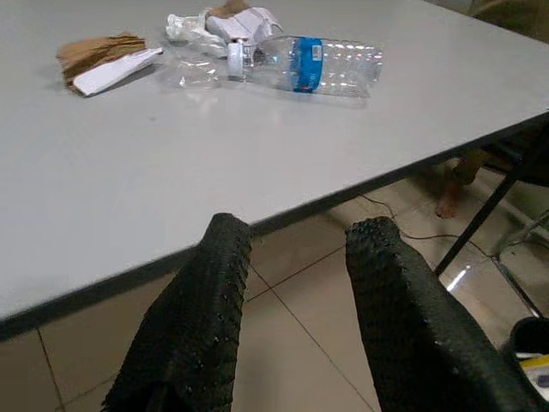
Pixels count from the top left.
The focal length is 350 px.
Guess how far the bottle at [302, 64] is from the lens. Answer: 33.4 centimetres.
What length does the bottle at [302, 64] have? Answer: 15.2 centimetres.
